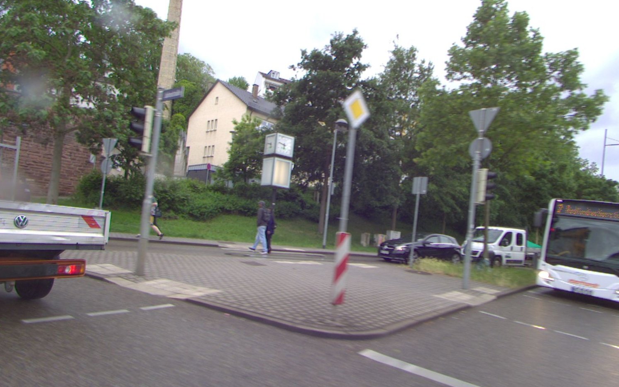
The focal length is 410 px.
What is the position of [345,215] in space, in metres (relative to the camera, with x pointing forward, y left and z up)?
(32.61, -2.86, -1.67)

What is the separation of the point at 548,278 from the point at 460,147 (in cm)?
498

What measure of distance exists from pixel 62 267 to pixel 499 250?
1946 centimetres

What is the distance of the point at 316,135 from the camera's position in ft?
81.2

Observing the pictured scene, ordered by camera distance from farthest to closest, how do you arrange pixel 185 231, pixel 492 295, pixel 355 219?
pixel 355 219 > pixel 185 231 > pixel 492 295

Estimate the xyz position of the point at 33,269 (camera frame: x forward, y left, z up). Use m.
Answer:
(4.72, 3.12, -0.83)

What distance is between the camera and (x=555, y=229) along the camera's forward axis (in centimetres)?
1342

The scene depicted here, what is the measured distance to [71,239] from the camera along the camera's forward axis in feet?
14.7

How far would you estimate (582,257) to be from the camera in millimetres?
13484

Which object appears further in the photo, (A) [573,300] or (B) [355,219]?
(B) [355,219]

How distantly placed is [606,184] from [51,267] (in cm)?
3712

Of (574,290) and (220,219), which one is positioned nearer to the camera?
(574,290)

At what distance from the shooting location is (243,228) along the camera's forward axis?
2366 centimetres

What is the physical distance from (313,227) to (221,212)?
599cm

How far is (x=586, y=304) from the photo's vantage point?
11.4m

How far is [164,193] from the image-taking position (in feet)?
75.7

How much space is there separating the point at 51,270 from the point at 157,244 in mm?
10466

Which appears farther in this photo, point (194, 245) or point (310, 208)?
point (310, 208)

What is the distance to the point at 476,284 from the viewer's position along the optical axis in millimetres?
12159

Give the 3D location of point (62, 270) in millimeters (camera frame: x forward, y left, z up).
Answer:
(4789, 2840, -851)

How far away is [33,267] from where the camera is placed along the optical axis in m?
4.73

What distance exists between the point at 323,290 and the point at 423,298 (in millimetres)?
2235

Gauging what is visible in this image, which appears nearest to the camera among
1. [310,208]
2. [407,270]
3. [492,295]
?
[492,295]
